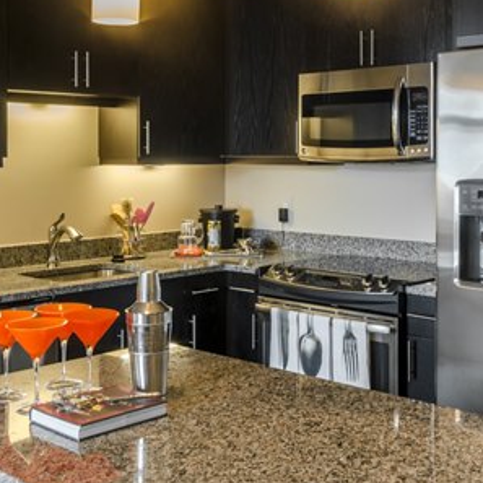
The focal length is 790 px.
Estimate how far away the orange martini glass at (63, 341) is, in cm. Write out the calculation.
Endpoints: (62, 302), (62, 389)
True span: about 19.7 cm
Span in pixels = 389 - 302 = 87 px
Depth = focal length * true span / span in pixels = 790 * 19.7 / 87 = 178.9 cm
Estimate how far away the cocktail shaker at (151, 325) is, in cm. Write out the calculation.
Endpoints: (148, 269), (148, 394)
True span: about 27.5 cm
Span in pixels = 394 - 269 = 125 px
Depth = focal length * true span / span in pixels = 790 * 27.5 / 125 = 173.8 cm
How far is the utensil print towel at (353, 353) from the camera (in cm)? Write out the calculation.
Endpoints: (351, 318), (351, 385)
True span: about 29.3 cm
Span in pixels = 385 - 318 = 67 px
Depth = focal length * true span / span in pixels = 790 * 29.3 / 67 = 345.5 cm
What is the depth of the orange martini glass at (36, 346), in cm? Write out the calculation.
Endpoints: (34, 316), (34, 402)
True span: about 17.8 cm
Span in pixels = 402 - 316 = 86 px
Depth = focal length * true span / span in pixels = 790 * 17.8 / 86 = 163.5 cm
